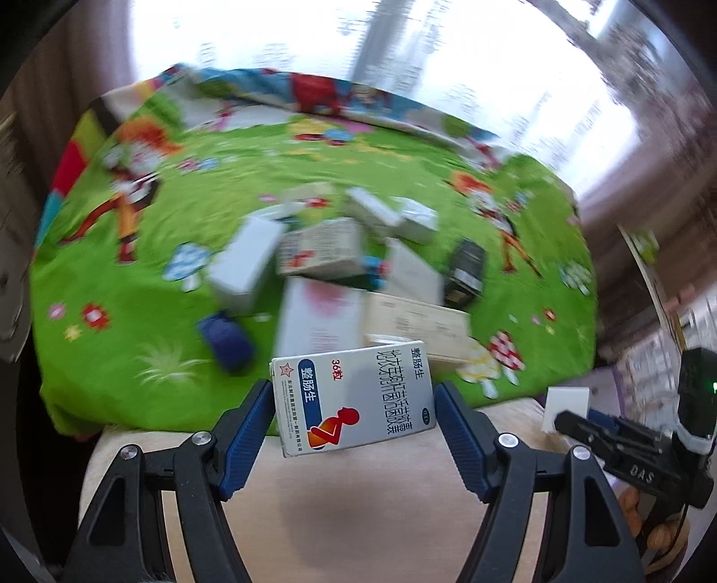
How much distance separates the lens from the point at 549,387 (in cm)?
30.3

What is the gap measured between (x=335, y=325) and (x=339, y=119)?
1.521 feet

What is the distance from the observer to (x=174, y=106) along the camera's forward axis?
0.314 meters

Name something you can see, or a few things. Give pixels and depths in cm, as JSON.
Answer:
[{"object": "white medicine carton", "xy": [354, 399], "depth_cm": 10.6}]

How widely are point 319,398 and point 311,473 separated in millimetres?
95

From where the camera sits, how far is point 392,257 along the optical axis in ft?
0.824

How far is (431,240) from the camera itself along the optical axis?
358 mm

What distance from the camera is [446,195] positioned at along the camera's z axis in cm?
42.7

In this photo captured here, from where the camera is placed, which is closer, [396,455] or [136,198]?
[396,455]

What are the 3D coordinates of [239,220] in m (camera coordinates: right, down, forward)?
(-0.131, -0.103, 0.288)

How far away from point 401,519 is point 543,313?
37.4 cm

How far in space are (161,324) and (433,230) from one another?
1.039ft

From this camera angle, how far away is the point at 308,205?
323 mm

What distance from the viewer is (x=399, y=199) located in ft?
1.248

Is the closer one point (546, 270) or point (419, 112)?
point (546, 270)

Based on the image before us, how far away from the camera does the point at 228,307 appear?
22.9cm

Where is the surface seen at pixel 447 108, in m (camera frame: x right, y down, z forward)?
(0.246, -0.528, 0.550)

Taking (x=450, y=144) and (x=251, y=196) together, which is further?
(x=450, y=144)
